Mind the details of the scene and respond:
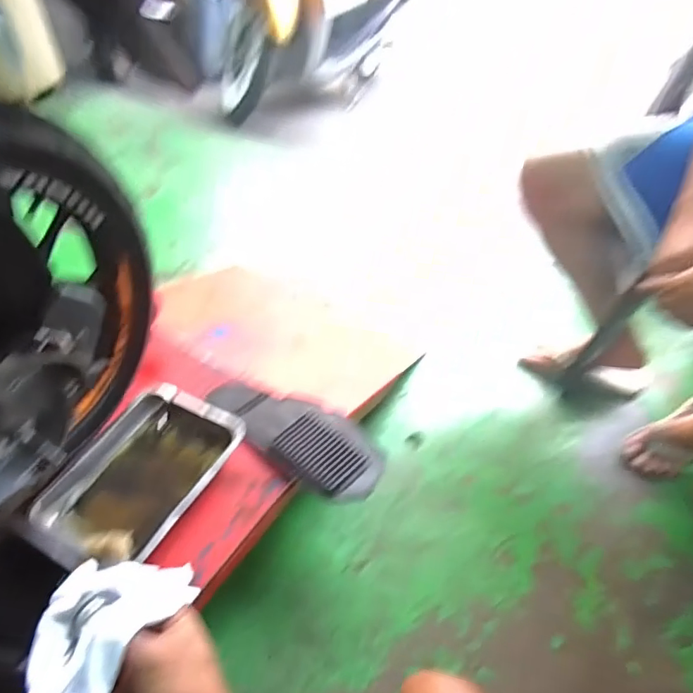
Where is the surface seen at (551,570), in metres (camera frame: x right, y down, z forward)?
(0.345, 0.384, 0.860)

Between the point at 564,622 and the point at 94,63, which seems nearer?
the point at 564,622

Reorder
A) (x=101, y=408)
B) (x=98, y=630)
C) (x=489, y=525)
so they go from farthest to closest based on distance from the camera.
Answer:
(x=489, y=525)
(x=101, y=408)
(x=98, y=630)

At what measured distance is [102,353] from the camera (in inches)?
30.00

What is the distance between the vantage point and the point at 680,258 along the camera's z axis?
0.828 metres

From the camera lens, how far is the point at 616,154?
0.931 metres

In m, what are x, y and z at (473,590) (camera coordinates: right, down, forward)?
(0.214, 0.418, 0.844)

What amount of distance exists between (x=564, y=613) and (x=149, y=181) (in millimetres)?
1687

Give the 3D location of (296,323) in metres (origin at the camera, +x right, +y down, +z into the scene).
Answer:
(-0.121, -0.041, 1.221)

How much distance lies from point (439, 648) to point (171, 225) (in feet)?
4.395

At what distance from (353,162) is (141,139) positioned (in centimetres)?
81.3

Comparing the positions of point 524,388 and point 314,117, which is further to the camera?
point 314,117

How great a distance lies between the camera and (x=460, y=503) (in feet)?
3.190

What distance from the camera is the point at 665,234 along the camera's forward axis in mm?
893

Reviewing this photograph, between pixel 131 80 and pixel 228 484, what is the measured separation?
229.8 cm

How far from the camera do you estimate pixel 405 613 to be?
811 millimetres

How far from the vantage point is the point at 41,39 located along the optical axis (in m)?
2.033

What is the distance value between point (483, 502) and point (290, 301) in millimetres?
653

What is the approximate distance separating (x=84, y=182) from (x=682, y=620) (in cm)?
110.1

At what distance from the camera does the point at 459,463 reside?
1.038m

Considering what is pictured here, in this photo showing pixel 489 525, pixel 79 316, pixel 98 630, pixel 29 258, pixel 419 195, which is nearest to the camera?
pixel 98 630

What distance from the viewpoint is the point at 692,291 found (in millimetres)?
797

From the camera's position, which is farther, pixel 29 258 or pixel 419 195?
pixel 419 195
